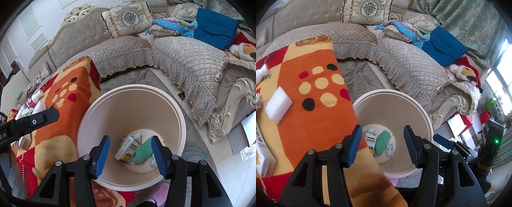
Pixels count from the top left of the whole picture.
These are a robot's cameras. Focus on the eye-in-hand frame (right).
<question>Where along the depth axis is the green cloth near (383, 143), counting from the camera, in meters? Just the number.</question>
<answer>0.443</answer>
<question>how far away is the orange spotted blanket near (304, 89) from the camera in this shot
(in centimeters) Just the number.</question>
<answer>15.8</answer>
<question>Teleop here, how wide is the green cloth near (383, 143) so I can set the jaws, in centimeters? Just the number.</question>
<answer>5.8</answer>
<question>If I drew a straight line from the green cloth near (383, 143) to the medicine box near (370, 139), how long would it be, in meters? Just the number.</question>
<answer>0.069</answer>
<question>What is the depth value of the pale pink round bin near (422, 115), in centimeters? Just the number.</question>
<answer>31.4</answer>
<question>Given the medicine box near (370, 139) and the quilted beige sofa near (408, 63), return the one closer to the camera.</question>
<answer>medicine box</answer>
